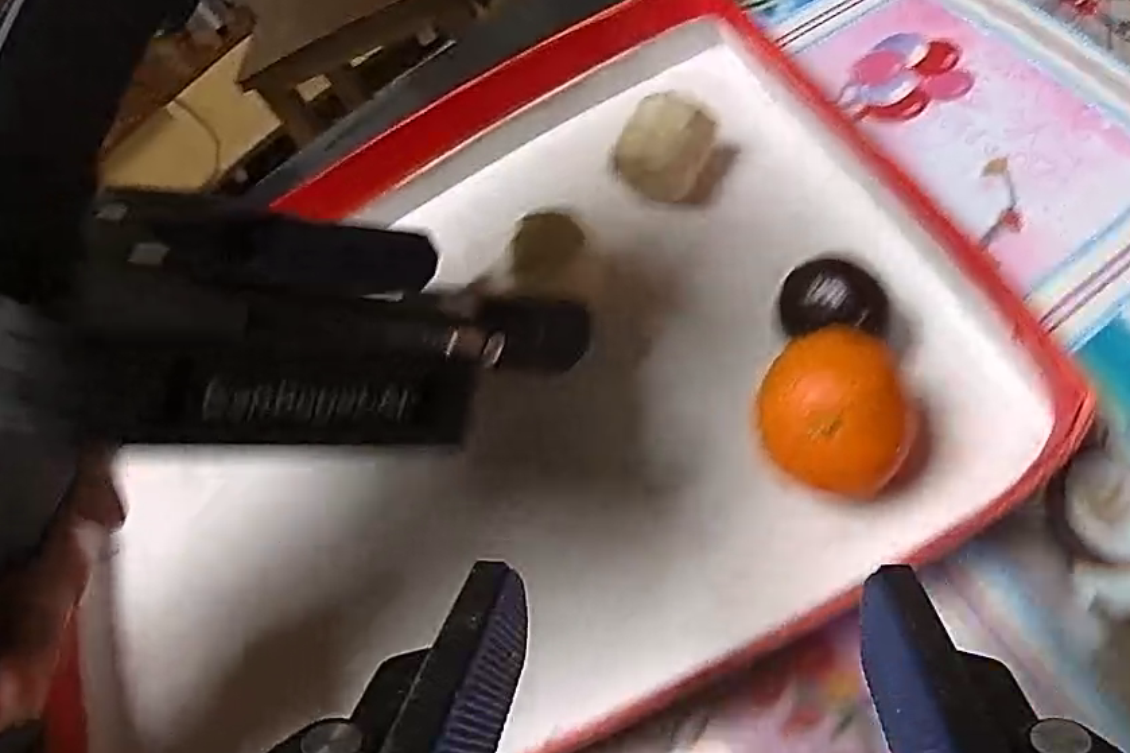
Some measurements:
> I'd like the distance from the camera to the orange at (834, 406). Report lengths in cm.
Roughly 17.3 cm
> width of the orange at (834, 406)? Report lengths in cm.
Roughly 3.5 cm
